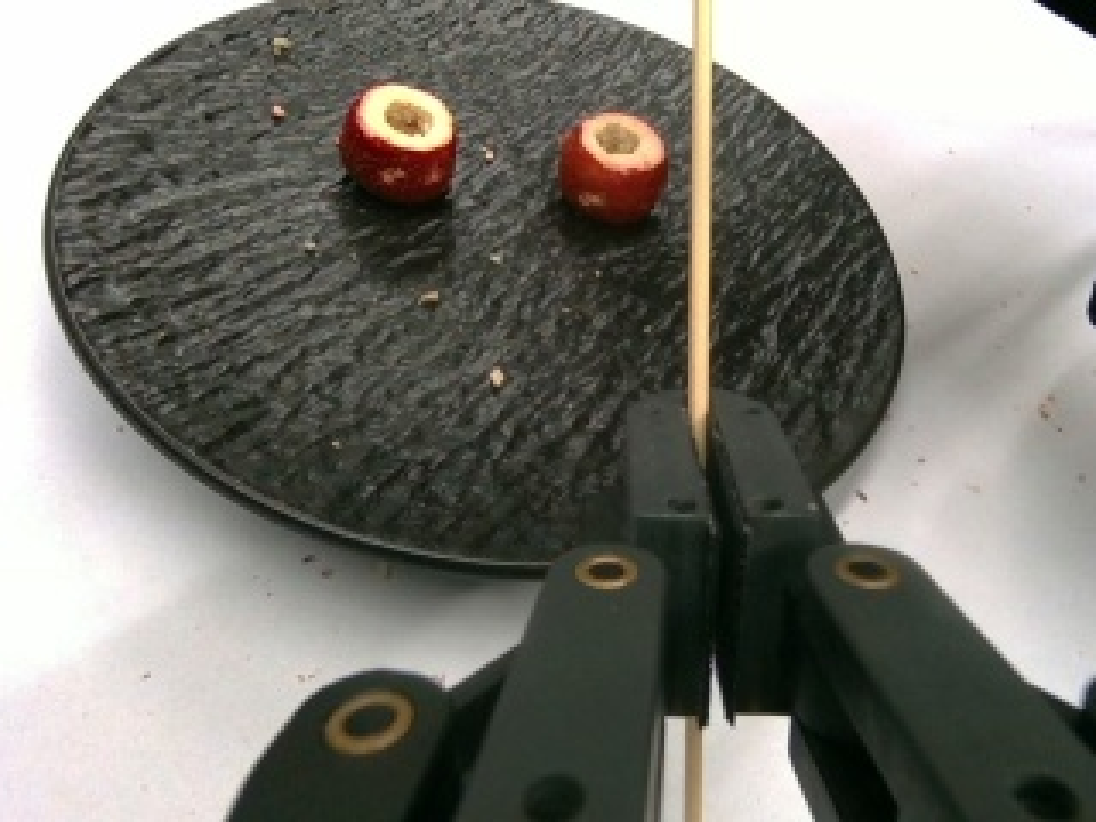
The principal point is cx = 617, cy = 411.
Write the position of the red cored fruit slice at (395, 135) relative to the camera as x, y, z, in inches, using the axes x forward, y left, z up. (7.3, 2.2, 2.7)
